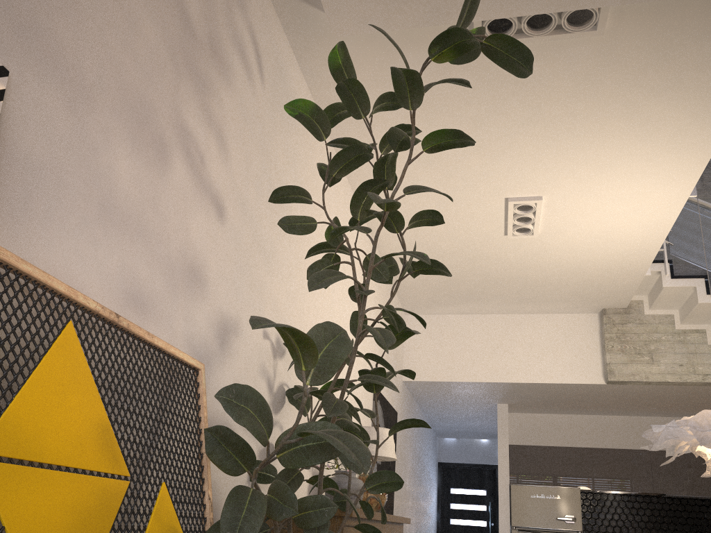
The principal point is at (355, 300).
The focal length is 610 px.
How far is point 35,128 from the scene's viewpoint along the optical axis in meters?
1.49

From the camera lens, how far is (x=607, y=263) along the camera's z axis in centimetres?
574

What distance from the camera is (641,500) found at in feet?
26.0

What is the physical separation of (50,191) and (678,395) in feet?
23.5

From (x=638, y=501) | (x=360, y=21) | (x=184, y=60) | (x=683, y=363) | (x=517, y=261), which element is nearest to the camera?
(x=184, y=60)

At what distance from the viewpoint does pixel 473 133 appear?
401 cm

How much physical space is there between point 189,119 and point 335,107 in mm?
950

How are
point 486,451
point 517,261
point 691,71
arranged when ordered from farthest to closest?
point 486,451, point 517,261, point 691,71

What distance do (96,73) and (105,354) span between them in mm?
792

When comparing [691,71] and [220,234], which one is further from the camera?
[691,71]

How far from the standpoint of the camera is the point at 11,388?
1250 millimetres

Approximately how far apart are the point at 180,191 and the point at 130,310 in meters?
0.52

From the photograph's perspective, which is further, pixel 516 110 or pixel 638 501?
pixel 638 501

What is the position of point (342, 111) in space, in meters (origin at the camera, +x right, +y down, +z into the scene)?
(-0.06, -0.92, 3.01)

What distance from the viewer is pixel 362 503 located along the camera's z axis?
2.54 m

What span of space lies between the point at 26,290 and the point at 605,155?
3.77m

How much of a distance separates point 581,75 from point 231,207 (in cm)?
216

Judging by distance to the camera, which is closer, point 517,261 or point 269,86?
point 269,86

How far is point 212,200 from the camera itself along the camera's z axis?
2426 mm

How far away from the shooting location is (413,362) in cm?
728

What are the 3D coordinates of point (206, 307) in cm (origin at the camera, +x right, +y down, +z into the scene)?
(-57, 3, 236)

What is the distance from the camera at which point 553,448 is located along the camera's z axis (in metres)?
8.05

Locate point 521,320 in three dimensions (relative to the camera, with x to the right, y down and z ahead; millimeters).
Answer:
(1935, 233, 7185)
